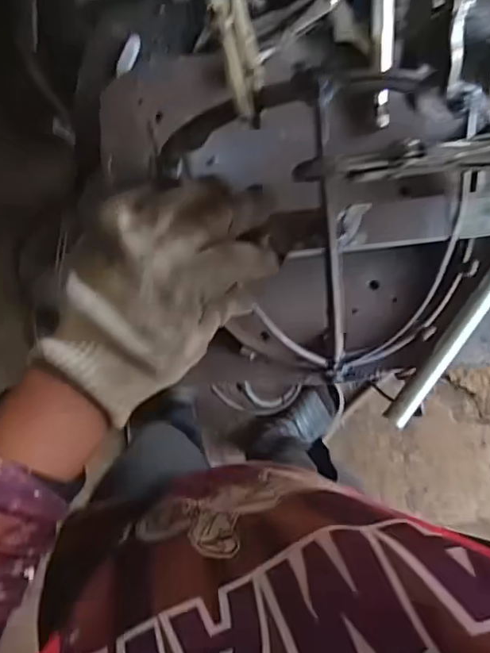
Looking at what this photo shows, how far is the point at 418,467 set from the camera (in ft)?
4.053

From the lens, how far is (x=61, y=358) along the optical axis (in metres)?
0.297

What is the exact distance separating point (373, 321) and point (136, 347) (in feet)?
0.719

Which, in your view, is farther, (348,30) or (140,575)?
(348,30)

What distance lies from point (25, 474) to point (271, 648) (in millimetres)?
146

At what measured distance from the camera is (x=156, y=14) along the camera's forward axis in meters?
0.492

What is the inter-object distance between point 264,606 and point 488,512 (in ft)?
3.803

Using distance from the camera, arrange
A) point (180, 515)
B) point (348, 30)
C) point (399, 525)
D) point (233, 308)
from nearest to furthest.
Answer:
point (399, 525) < point (180, 515) < point (233, 308) < point (348, 30)

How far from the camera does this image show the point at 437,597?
0.207 m

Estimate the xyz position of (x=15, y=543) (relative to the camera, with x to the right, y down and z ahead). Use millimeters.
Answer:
(-119, 113, 272)

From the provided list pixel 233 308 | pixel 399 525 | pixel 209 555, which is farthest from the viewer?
pixel 233 308

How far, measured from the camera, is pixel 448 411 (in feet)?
4.079

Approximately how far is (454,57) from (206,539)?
316mm

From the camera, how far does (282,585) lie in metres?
0.257

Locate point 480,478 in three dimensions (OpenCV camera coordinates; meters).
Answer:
(0.531, 0.349, 1.241)

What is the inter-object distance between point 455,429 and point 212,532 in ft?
3.530

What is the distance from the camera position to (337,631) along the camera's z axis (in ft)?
0.746

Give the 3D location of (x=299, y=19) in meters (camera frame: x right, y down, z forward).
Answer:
(0.043, -0.248, 0.449)

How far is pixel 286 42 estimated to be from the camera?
17.86 inches

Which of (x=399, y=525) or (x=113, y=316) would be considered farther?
(x=113, y=316)

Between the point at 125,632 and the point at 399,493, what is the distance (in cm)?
107.7

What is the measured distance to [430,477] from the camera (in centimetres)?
123.4
